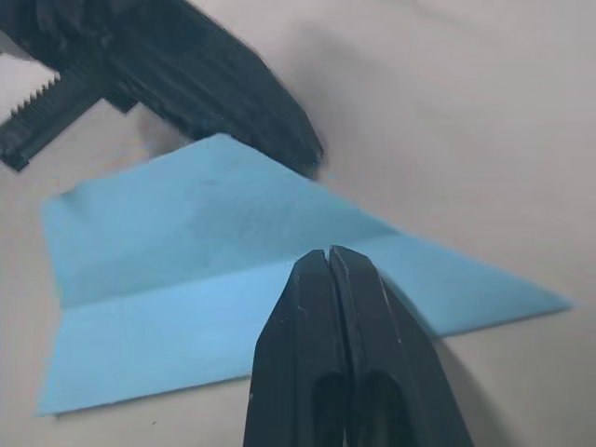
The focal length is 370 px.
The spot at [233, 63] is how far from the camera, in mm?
108
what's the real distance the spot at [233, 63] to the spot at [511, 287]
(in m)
0.097
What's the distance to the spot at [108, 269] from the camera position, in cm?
12.2
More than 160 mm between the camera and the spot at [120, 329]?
nope
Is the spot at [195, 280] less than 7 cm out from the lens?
nope
